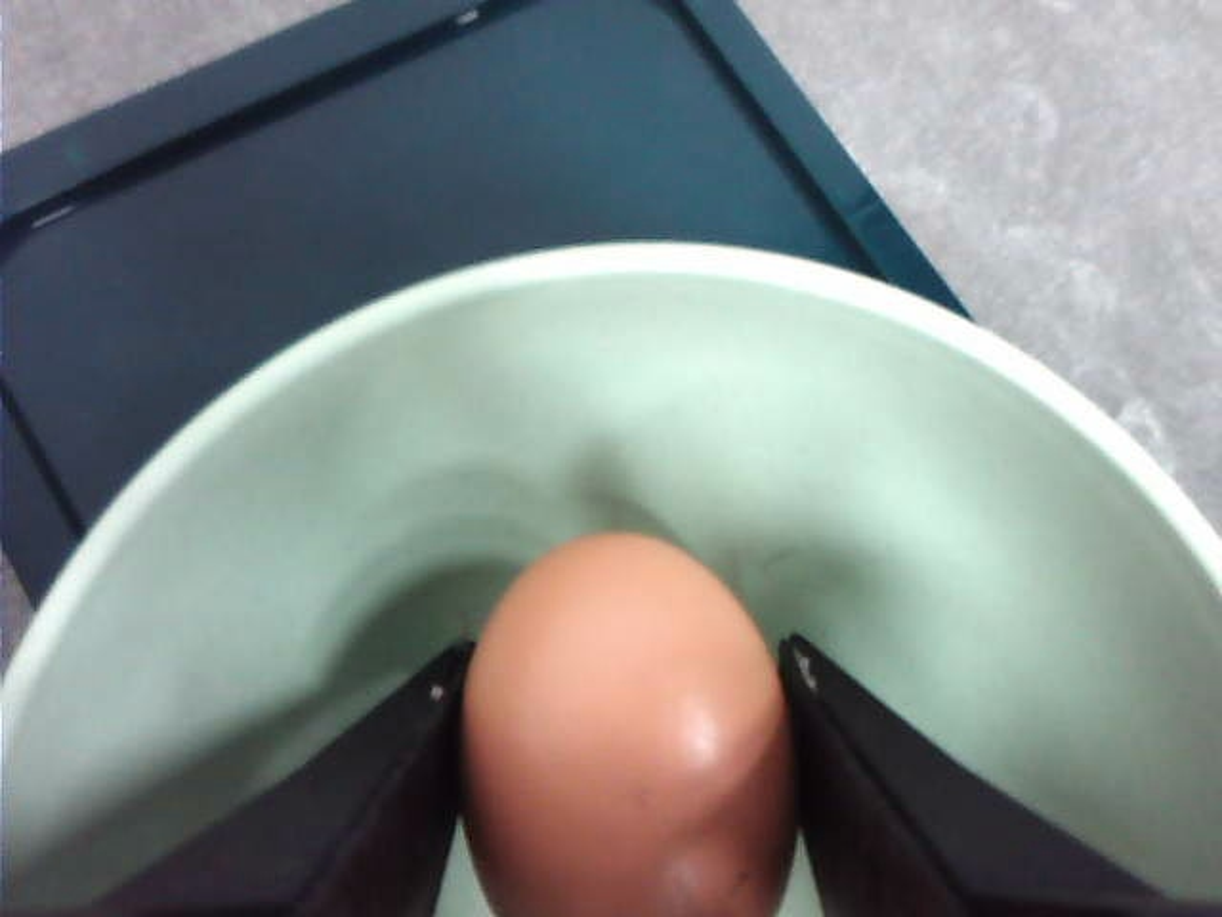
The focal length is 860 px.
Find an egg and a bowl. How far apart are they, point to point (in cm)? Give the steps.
Egg: pixel (631, 753), depth: about 9.7 cm
Bowl: pixel (905, 495), depth: about 12.1 cm
Difference across the image: about 4.7 cm
Depth difference = 12.1 - 9.7 = 2.4 cm
Straight-line distance = sqrt(difference across the image^2 + depth difference^2) = sqrt(4.7^2 + 2.4^2) = 5.3 cm
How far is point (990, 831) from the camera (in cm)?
7.8
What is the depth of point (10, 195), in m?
0.152
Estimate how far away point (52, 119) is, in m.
0.164
